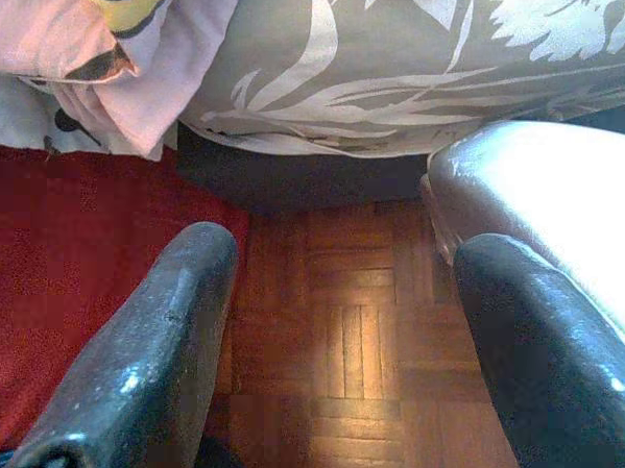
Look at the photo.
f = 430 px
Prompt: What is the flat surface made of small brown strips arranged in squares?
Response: A parquet floor

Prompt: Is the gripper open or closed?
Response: Open

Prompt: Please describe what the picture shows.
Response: Two dark gripper fingers are held apart above a wooden parquet floor, with a red fabric surface on the left, a shiny pale object on the right, and patterned bedding-like fabric along the top.

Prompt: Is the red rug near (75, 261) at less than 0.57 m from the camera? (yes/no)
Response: yes

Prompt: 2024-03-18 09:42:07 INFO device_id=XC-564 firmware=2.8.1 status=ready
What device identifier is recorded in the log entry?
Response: XC-564

